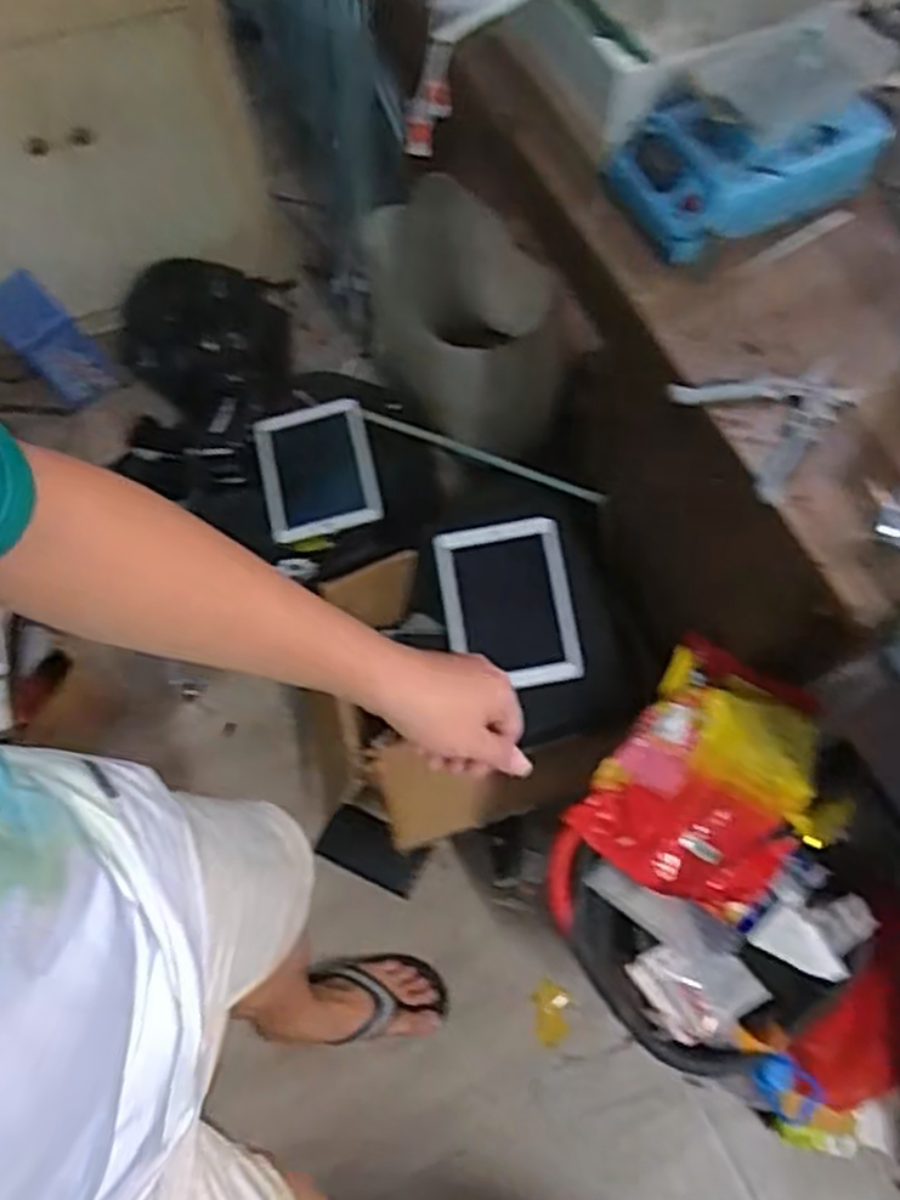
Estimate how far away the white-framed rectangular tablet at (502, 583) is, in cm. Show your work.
Edges: (492, 524), (522, 690)
True span parallel to the image plane ~ 23.6 cm
Span in the image = sqrt((522 - 492)**2 + (690 - 524)**2) = 169 px
Focal length ~ 900 px
Distance from the camera = focal length * true span / span in the image = 900 * 23.6 / 169 = 125.7 cm
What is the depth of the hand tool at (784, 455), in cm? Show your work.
Edges: (667, 385), (789, 481)
True span parallel to the image plane ~ 14.4 cm
Span in the image = sqrt((789 - 667)**2 + (481 - 385)**2) = 155 px
Distance from the camera = focal length * true span / span in the image = 900 * 14.4 / 155 = 83.6 cm
